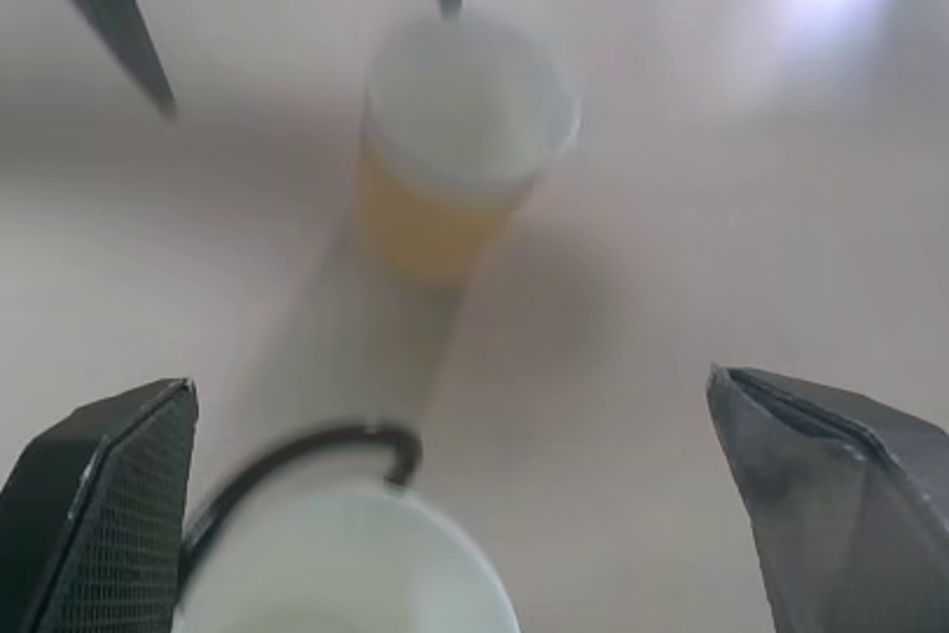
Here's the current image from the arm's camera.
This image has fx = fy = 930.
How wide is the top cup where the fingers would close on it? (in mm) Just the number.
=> 65
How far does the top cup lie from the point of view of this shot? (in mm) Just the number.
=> 318
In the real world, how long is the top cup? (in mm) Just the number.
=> 99
